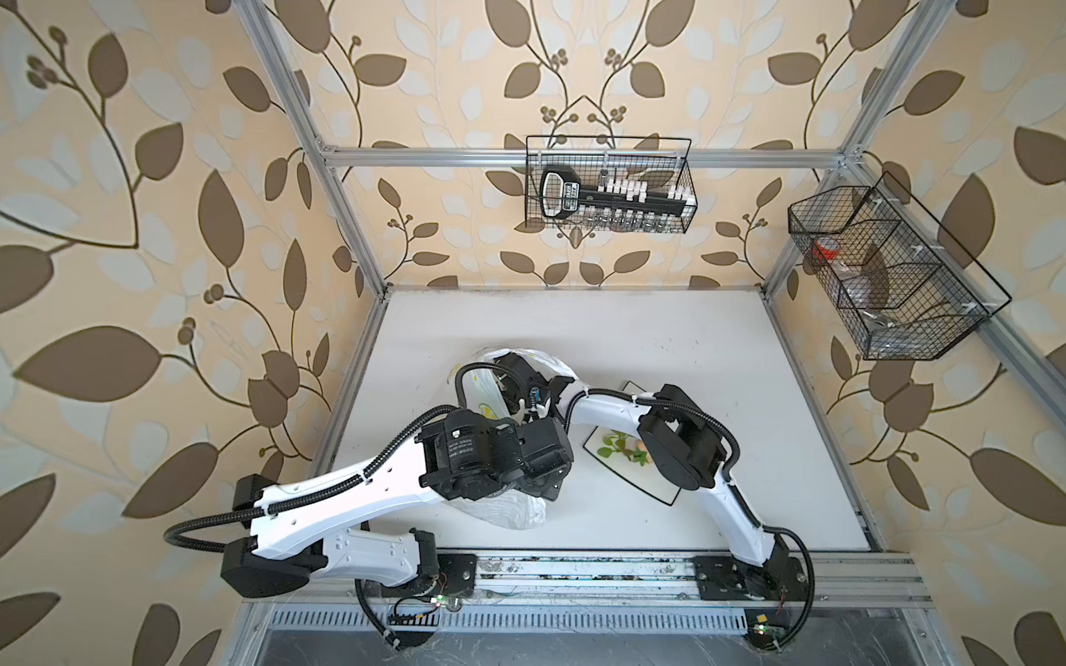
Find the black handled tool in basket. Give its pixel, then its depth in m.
(562, 194), 0.859 m
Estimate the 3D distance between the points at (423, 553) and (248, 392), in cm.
43.2
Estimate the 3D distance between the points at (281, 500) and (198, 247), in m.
0.488
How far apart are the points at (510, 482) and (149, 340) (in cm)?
53.8
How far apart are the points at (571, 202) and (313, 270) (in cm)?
60.1
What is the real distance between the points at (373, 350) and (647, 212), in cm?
78.0
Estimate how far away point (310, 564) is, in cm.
45.9
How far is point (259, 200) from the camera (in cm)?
77.7
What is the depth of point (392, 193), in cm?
103.0
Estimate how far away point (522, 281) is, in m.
1.255
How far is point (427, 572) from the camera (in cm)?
63.6
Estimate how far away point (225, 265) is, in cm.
69.4
